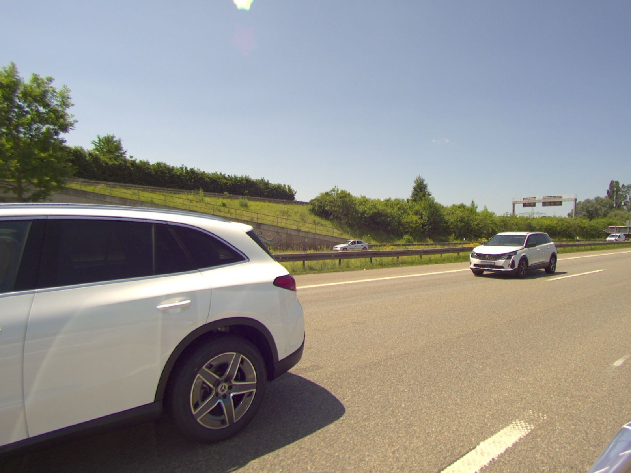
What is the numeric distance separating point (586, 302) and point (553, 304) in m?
0.87

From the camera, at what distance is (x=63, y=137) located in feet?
54.3

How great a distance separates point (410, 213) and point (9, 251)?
58.9 meters

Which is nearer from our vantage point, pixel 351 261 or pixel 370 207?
pixel 351 261

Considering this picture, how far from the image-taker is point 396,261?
19037mm

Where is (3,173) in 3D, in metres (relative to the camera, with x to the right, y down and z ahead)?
(-11.67, -2.27, 14.81)

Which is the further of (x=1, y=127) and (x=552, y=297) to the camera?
(x=1, y=127)

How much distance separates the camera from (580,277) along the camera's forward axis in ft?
43.3

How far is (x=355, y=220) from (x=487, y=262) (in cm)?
3947

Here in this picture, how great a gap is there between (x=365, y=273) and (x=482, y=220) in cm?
5750

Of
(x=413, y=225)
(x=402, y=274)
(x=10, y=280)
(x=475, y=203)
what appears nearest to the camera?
(x=10, y=280)

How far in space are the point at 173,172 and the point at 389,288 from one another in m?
52.1

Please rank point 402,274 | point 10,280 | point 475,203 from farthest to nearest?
1. point 475,203
2. point 402,274
3. point 10,280

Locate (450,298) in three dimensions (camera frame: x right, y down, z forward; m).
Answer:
(3.13, 1.38, 9.00)

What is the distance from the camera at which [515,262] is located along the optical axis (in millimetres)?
13557

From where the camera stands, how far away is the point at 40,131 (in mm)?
16936

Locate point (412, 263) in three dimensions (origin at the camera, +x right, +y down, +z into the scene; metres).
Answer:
(4.75, 1.29, 19.06)

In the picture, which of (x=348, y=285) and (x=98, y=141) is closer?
(x=348, y=285)

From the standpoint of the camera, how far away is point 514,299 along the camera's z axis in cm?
878

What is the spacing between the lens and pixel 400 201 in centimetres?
5981

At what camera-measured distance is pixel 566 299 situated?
889 cm

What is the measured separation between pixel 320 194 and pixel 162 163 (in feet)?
76.6

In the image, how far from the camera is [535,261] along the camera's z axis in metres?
14.3
